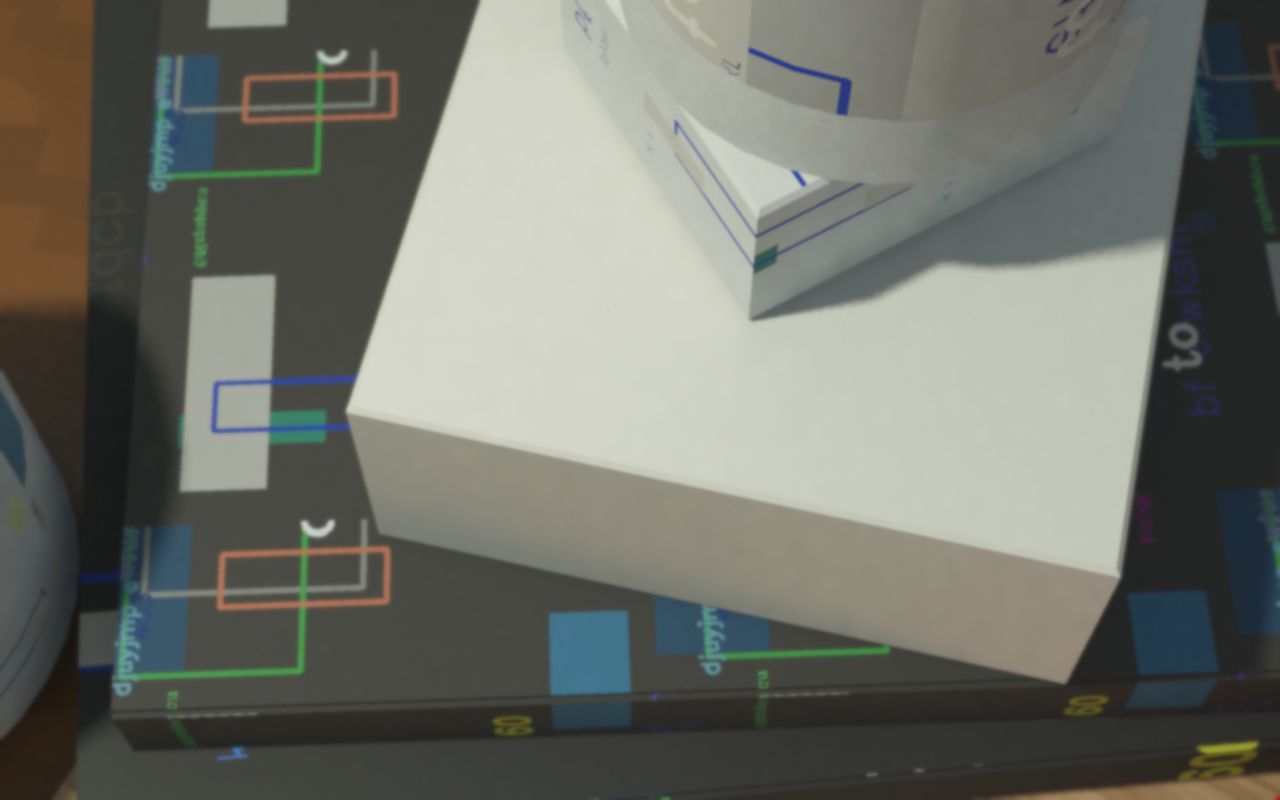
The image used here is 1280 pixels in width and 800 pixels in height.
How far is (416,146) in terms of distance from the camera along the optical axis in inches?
14.65

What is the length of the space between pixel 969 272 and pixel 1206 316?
6.5 centimetres

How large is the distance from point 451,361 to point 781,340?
0.046 metres

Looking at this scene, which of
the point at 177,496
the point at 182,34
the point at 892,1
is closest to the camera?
the point at 892,1

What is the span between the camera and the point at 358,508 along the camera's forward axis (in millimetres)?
343

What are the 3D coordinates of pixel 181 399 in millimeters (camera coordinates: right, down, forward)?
(-73, 0, 351)

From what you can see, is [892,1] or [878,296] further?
[878,296]

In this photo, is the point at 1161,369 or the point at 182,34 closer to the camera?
the point at 1161,369

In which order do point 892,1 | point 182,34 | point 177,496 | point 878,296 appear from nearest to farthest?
1. point 892,1
2. point 878,296
3. point 177,496
4. point 182,34

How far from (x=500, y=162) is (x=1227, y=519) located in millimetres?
125

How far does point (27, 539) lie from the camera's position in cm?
33.7

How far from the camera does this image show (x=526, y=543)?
32.9cm

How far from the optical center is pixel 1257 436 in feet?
1.142

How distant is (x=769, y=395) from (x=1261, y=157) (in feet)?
0.385

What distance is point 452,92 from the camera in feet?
1.066

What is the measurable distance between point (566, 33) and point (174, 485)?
0.306 ft

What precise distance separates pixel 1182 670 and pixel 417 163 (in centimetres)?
14.8

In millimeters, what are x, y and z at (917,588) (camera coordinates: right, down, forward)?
(39, 26, 310)

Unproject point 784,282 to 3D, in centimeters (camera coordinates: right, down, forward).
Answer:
(2.0, -1.6, 30.3)

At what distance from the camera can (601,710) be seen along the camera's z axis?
0.333 m

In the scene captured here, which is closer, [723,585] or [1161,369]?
[723,585]

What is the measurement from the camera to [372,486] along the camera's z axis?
0.323 meters

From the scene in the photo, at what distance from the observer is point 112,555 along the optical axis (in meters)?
0.357
